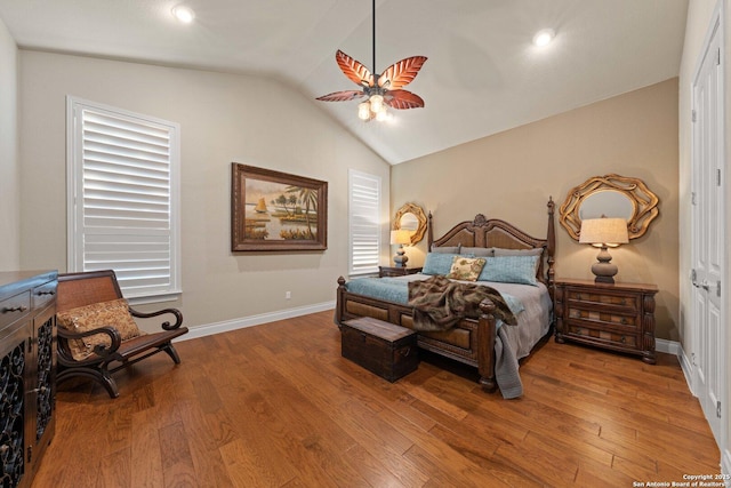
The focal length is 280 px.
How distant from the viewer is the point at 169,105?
10.5 feet

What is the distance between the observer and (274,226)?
4.04 m

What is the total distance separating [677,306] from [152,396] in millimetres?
4905

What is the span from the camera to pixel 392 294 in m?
2.84

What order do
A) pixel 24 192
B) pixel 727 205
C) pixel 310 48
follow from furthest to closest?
pixel 310 48, pixel 24 192, pixel 727 205

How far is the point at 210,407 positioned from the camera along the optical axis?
6.47ft

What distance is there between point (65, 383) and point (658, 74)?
6277 mm

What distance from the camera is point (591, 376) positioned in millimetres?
2369

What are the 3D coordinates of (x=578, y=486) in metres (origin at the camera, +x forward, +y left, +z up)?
(1.31, -1.01, -1.15)

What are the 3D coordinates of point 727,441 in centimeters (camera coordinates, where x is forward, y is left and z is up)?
(133, -174, -95)

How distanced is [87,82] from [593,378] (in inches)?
213

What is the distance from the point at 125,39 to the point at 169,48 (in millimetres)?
370

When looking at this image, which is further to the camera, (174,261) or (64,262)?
(174,261)

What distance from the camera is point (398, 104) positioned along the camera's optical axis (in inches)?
105

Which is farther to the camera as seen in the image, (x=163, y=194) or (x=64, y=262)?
(x=163, y=194)

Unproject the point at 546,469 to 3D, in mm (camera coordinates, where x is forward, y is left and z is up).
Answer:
(1413, -925, -1150)

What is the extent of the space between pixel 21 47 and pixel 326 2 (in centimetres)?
273

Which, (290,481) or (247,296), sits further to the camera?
(247,296)

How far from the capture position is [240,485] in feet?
4.41

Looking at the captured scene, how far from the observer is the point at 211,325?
11.4 feet

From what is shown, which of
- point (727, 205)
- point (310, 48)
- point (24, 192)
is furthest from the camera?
point (310, 48)

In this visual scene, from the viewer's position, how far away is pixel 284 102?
13.6 feet

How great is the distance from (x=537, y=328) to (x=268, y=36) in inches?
164
